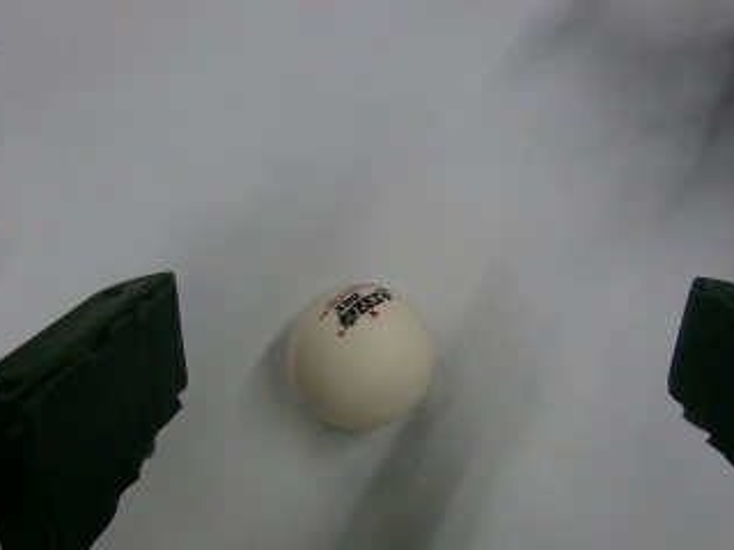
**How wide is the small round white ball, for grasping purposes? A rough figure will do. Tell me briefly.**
Looks like 4 cm.

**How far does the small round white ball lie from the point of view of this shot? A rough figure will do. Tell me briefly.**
12 cm from the camera.

